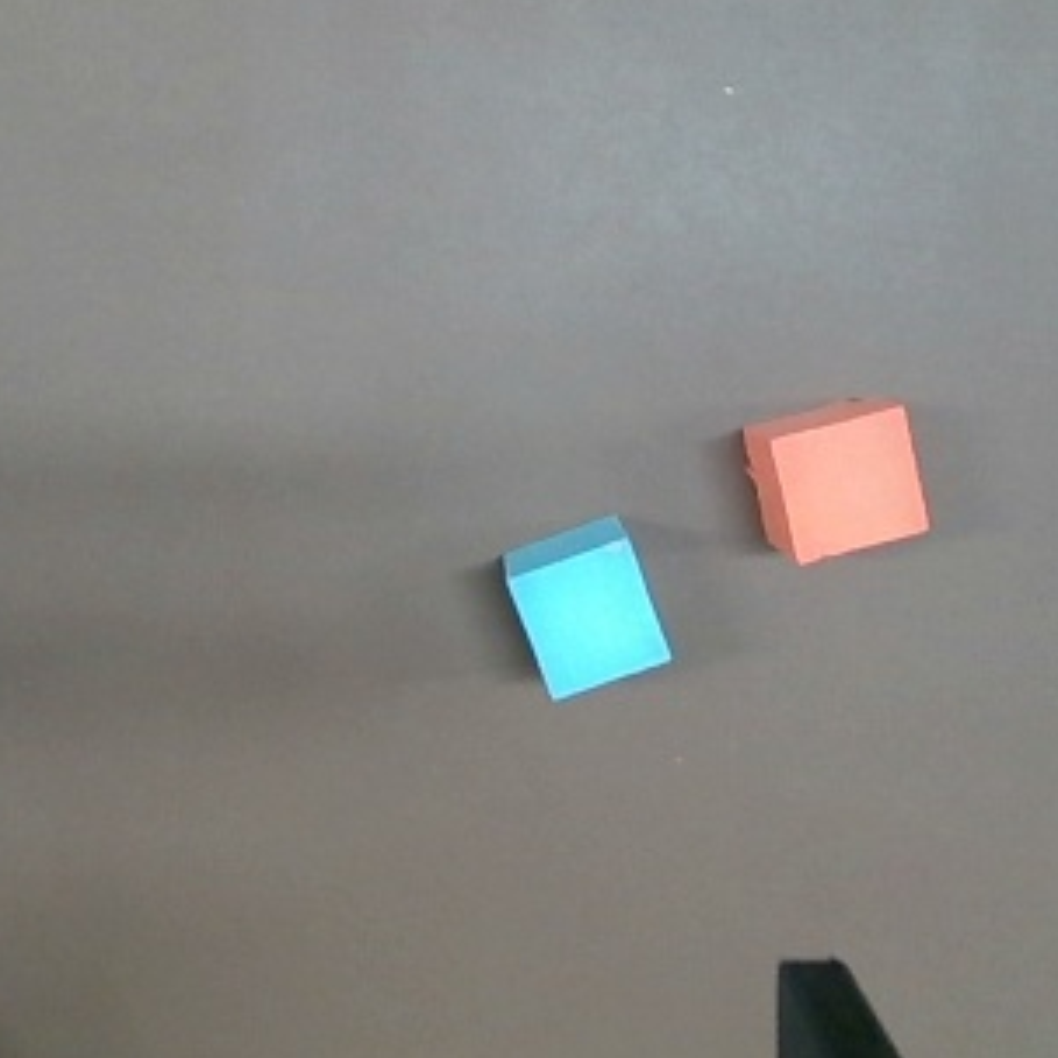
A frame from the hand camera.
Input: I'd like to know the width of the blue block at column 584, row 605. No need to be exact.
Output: 2 in
